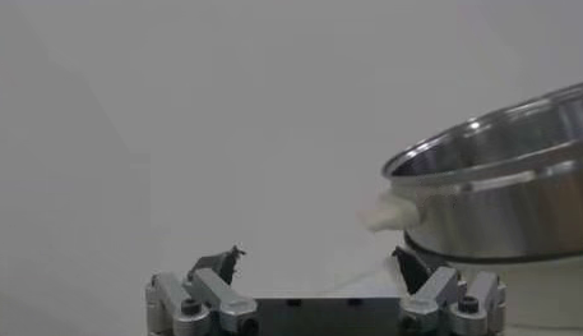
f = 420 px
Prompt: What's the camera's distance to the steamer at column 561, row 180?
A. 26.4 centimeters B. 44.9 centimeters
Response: A

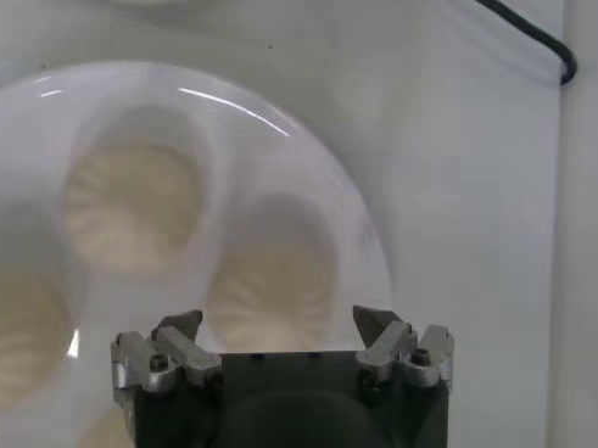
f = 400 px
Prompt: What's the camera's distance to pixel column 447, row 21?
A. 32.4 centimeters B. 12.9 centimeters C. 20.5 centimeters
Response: A

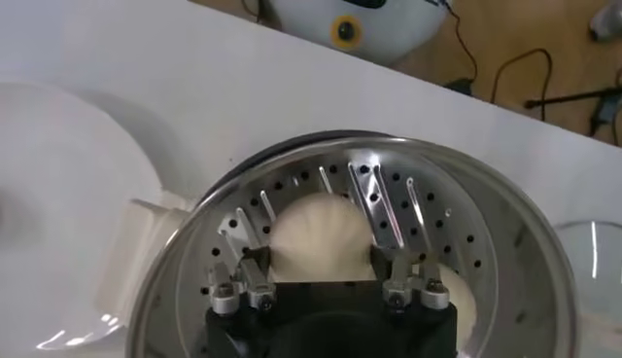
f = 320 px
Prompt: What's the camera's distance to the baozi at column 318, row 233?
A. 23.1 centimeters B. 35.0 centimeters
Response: A

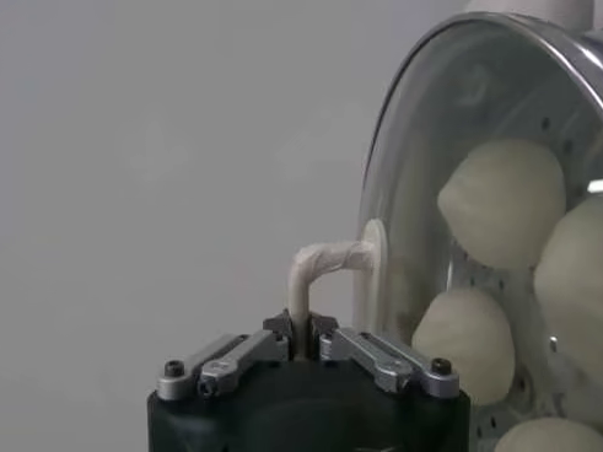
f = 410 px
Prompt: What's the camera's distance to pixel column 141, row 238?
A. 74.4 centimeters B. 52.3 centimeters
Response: B

